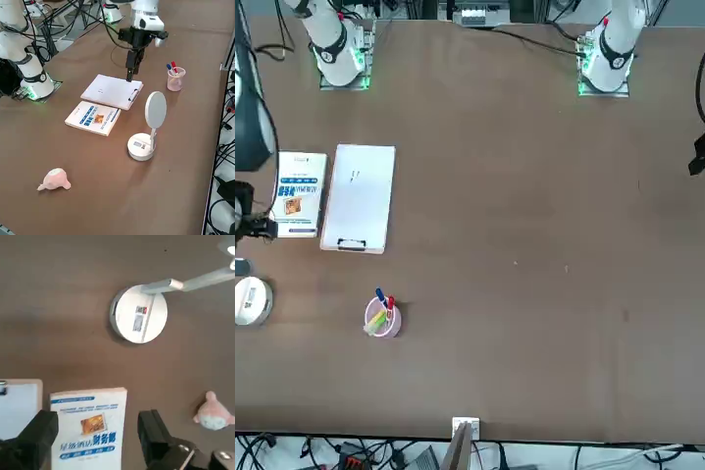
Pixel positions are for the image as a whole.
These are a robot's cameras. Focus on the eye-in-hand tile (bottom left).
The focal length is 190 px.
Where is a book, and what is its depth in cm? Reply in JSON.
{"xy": [90, 423], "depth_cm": 43.1}
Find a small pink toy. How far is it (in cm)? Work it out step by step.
Location: (214, 414)
Edge pixels: (201, 425), (223, 405)
Size in pixels = sqrt((223 - 201)^2 + (425 - 405)^2) = 30 px
True size ≈ 8.1 cm
Depth = focal length * true size / size in pixels = 190 * 8.1 / 30 = 51.3 cm
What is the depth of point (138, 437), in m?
0.507
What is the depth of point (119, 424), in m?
0.456
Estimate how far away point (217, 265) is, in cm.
45.0
